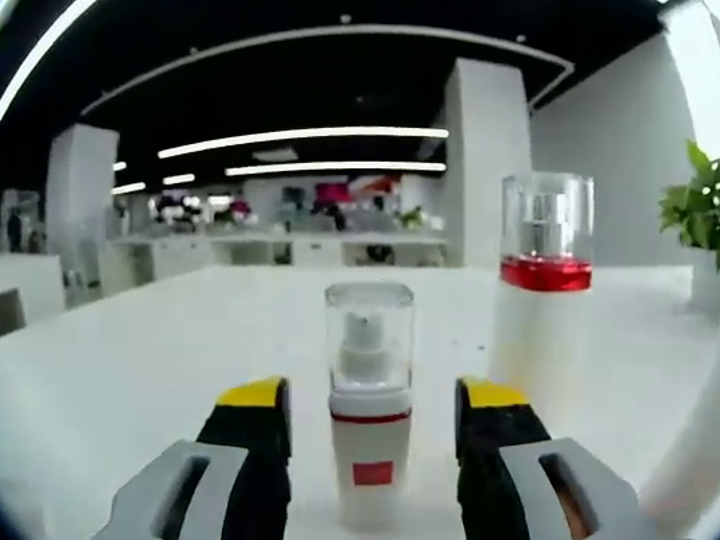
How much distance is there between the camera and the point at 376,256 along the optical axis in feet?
13.423

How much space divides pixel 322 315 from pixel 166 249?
257.0 cm

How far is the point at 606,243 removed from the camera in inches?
73.50

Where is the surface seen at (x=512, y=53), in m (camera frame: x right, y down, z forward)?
(1.469, -2.121, 1.900)

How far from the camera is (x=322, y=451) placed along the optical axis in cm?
15.9

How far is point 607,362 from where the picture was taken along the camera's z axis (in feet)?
0.708

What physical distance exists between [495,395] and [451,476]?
90 millimetres

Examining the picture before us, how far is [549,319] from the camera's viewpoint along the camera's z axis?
0.096 metres

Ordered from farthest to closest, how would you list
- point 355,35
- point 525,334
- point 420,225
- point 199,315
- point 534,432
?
point 420,225 → point 355,35 → point 199,315 → point 525,334 → point 534,432

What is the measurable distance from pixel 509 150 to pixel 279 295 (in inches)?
101.63

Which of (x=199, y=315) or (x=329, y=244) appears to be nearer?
(x=199, y=315)

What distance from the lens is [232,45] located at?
1876 mm

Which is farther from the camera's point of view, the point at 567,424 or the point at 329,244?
the point at 329,244

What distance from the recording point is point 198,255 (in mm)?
2273

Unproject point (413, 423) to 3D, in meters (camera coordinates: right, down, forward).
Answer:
(0.038, 0.114, 0.188)

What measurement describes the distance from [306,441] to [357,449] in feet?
0.339

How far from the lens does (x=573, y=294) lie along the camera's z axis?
0.308 ft

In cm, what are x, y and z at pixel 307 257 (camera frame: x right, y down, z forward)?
(-41.0, -9.3, 221.2)

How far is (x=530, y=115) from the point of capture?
9.706 ft

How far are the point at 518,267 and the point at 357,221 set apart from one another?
4.049m

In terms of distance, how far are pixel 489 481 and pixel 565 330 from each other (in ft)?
0.252

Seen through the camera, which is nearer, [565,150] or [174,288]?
[174,288]

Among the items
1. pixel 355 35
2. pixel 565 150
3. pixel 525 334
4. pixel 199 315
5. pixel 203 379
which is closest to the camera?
pixel 525 334
